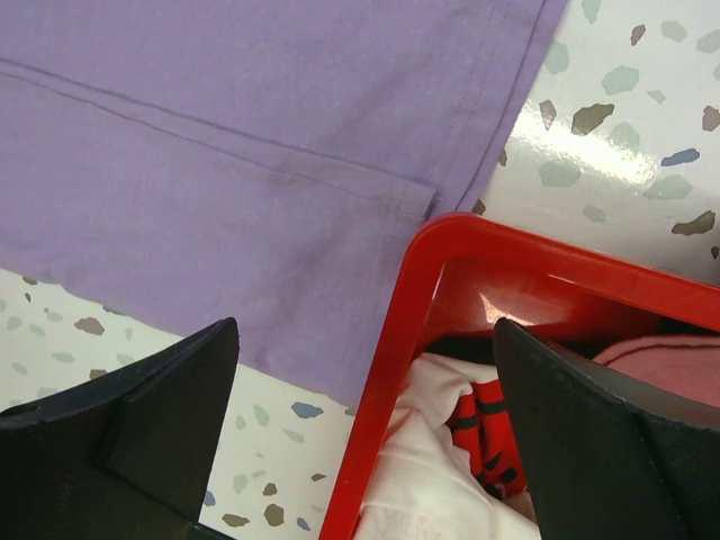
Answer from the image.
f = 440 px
As pictured, are the gripper fingers to the left or the right of the purple cloth located at column 241, row 158?
Answer: Right.
in the photo, which way should the gripper shift sideways to get out of the way of the red plastic bin located at column 474, row 270?
Answer: Left.
Vertically in the frame, which direction is the purple cloth located at column 241, row 158 from the red plastic bin located at column 474, row 270: down or up?
Answer: Up.
